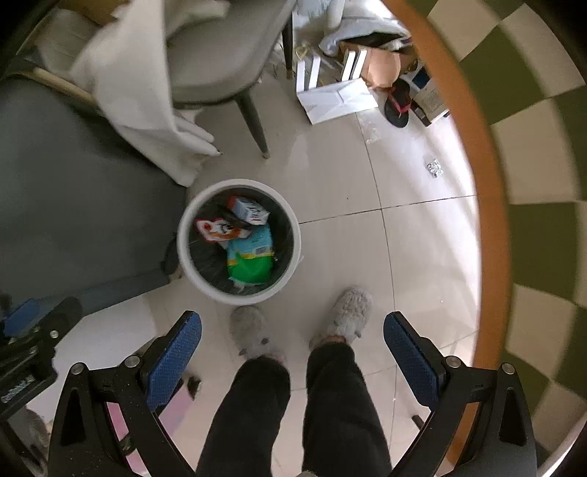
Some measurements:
For this photo, is the surface at x=300, y=207 or the surface at x=239, y=64 closer to the camera?
[A] the surface at x=239, y=64
[B] the surface at x=300, y=207
Answer: A
Who is nearer to the camera, the surface at x=449, y=293 or the small carton @ x=250, y=211?
[A] the small carton @ x=250, y=211
[B] the surface at x=449, y=293
Answer: A
How much distance separates the camera from the surface at x=356, y=301?
[A] 65.3 cm
[B] 122.8 cm
Answer: A
Is the surface at x=302, y=276 at less than 30 cm from the camera?
[A] No
[B] Yes
Answer: A
how far away is the surface at x=455, y=193 from the camera in this shot
[A] 29.8 cm
[B] 297.2 cm
[C] 64.1 cm
[D] 138.0 cm
Answer: C
Tell me how far into the scene the surface at x=379, y=80 sits, measured from the camera.
[A] 120.5 cm
[B] 56.7 cm
Answer: B
